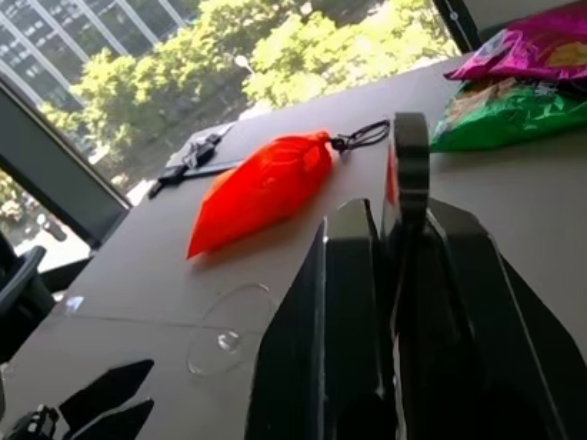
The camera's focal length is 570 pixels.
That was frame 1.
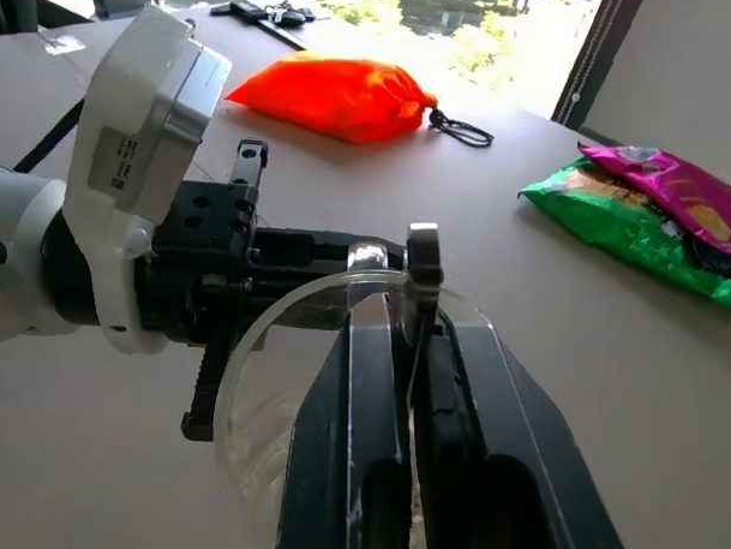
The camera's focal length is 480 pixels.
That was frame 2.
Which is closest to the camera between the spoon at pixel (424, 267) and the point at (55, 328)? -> spoon at pixel (424, 267)
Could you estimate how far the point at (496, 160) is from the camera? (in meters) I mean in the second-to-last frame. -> 0.498
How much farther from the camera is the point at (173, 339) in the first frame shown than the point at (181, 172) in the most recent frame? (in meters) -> 0.477
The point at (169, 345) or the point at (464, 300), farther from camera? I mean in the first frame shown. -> point at (169, 345)
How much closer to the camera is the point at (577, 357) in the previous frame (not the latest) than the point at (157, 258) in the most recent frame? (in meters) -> 0.087
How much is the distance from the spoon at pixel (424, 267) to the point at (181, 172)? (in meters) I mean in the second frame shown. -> 0.087
